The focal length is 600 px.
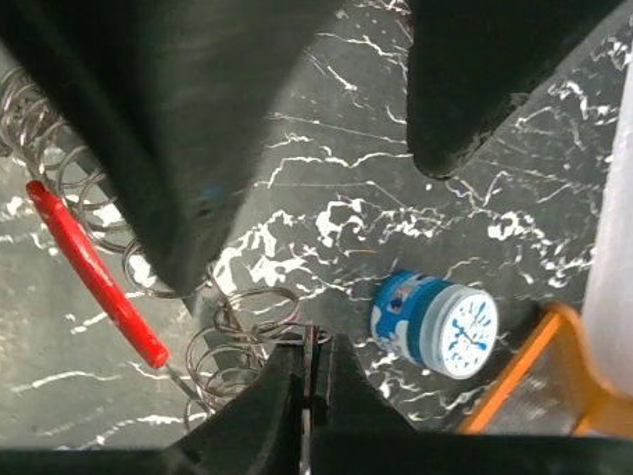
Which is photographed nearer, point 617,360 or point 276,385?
point 276,385

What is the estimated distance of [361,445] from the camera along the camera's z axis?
3.3cm

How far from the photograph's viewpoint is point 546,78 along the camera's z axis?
0.13 metres

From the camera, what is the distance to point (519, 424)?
1.935ft

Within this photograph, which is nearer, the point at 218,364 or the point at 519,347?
the point at 218,364

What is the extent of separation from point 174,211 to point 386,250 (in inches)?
14.45

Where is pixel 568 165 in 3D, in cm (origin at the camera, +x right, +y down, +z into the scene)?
(24.7, -7.0, 58.1)

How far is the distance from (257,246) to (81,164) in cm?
11.5

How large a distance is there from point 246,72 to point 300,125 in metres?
0.33

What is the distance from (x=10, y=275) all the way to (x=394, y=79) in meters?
0.27

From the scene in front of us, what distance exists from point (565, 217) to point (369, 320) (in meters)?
0.27

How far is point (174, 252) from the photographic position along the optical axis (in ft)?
0.33

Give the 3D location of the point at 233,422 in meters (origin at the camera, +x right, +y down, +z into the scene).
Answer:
(-0.012, 0.027, 0.087)

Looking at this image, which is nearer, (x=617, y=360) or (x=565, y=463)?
(x=565, y=463)

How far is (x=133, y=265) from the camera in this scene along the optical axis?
32.8 centimetres

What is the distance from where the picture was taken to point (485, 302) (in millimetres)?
413

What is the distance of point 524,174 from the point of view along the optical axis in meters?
0.54

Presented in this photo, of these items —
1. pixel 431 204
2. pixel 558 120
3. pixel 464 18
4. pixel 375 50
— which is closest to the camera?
pixel 464 18

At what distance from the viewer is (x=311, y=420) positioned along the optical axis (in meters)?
0.09

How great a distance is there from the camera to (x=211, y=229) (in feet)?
0.32

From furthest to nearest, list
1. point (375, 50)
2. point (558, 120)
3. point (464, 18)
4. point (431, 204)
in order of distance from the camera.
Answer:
point (558, 120) > point (431, 204) > point (375, 50) > point (464, 18)

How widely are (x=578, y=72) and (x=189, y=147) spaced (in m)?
0.58

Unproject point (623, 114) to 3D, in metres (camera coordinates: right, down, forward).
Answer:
(0.330, -0.132, 0.635)
